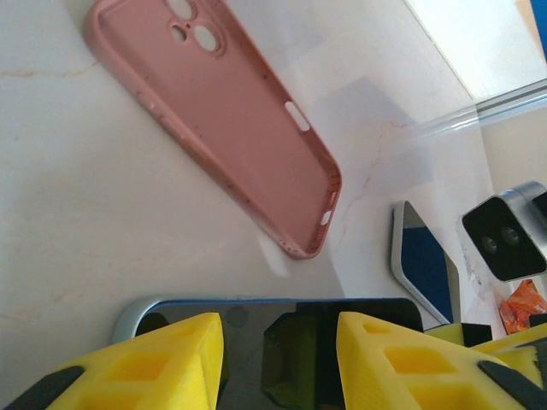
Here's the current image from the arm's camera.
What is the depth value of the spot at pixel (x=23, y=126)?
~4 inches
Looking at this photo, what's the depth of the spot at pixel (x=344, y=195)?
~9 inches
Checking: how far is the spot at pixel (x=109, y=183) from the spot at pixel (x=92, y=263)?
~1 inch
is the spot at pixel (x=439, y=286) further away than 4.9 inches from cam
Yep
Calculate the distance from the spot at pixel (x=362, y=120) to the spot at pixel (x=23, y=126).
~9 inches
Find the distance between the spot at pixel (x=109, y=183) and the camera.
~5 inches
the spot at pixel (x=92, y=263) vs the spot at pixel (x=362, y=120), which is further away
The spot at pixel (x=362, y=120)
